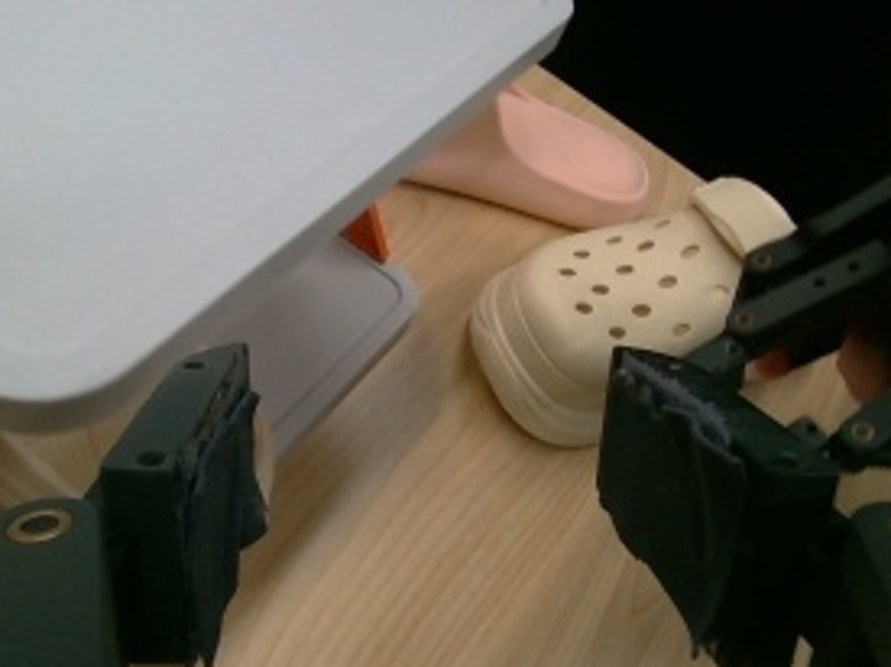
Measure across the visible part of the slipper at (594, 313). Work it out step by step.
Real size ≈ 16.2 cm
Edges: (500, 398), (742, 182)
Apparent size = √((742 − 500)² + (398 − 182)²) = 324 px
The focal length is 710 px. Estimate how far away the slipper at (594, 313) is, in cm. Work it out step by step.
Distance from the camera = focal length × real size / apparent size = 710 × 16.2 / 324 = 35.5 cm
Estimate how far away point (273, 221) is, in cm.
15.3
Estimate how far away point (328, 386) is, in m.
0.331
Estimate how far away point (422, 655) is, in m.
0.283
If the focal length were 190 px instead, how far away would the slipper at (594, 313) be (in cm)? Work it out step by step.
Distance from the camera = focal length × real size / apparent size = 190 × 16.2 / 324 = 9.5 cm
